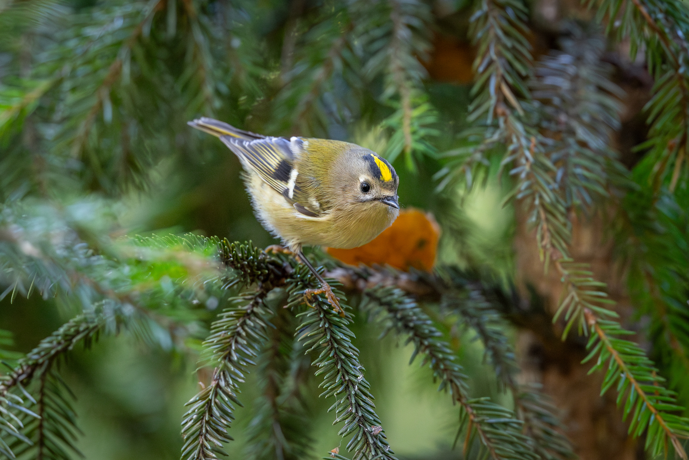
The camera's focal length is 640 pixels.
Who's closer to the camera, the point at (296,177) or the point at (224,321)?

point at (224,321)

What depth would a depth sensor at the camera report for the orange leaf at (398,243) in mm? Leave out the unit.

237

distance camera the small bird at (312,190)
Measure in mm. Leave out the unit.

247

